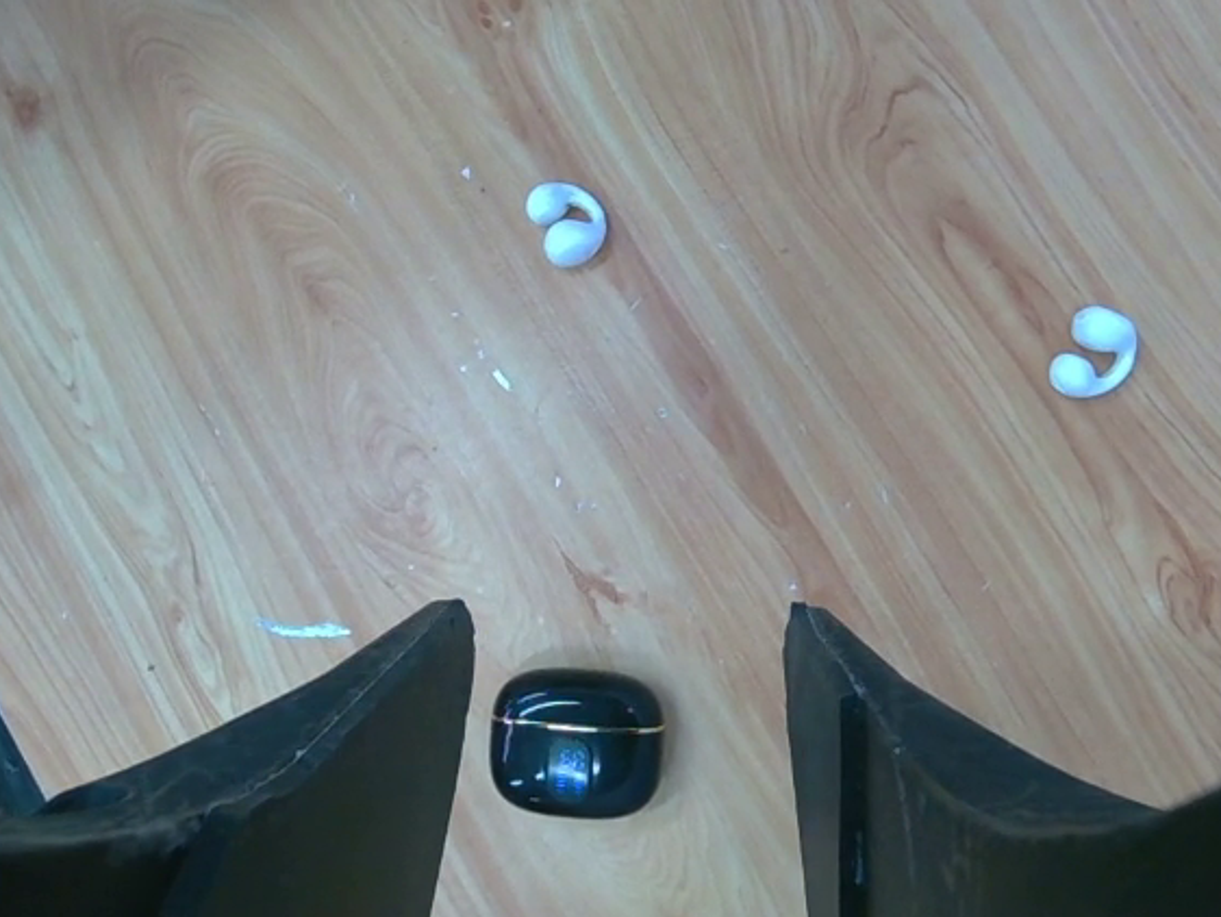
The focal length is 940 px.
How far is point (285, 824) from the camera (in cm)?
7.9
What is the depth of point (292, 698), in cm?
10.5
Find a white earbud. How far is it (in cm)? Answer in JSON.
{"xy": [576, 237], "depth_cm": 29.3}
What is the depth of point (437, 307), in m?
0.309
